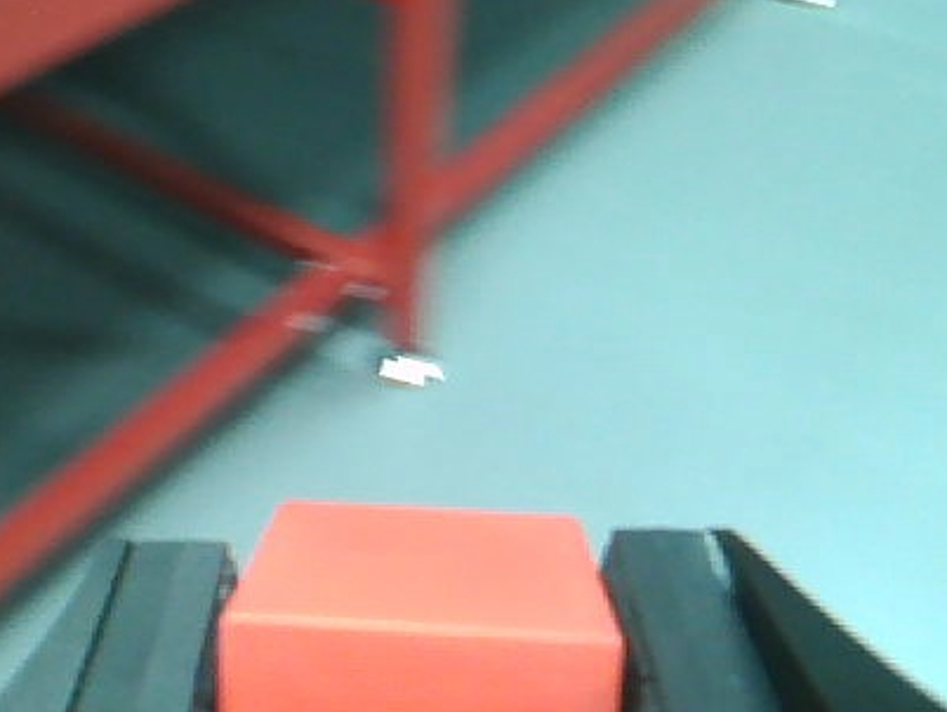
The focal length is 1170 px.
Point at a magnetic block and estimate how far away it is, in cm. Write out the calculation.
Position in the image: (418, 658)
Opposite edges: (220, 702), (618, 702)
Span in the image = 618 - 220 = 398 px
True span ≈ 3.5 cm
Depth = focal length × true span / span in the image = 1170 × 3.5 / 398 = 10.3 cm
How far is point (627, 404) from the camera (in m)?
1.486
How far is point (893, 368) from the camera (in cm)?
153.1
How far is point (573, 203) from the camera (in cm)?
181.3
